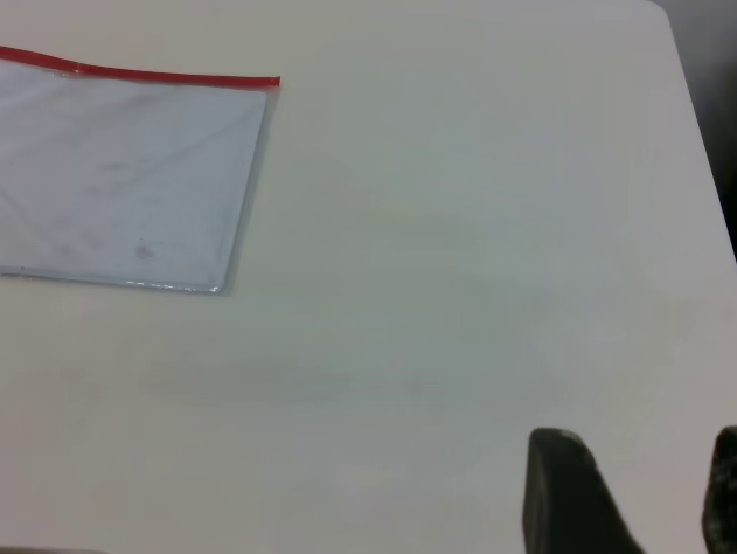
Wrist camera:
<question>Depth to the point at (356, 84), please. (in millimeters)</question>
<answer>657</answer>
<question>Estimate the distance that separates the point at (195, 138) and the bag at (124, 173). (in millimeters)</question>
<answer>67</answer>
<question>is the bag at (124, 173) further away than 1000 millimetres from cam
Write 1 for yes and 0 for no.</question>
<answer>0</answer>
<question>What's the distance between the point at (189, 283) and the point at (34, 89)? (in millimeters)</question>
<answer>260</answer>
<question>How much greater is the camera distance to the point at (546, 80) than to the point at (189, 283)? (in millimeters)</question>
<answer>120</answer>
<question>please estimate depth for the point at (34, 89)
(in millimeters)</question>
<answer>644</answer>
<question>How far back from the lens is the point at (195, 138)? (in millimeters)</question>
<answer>617</answer>
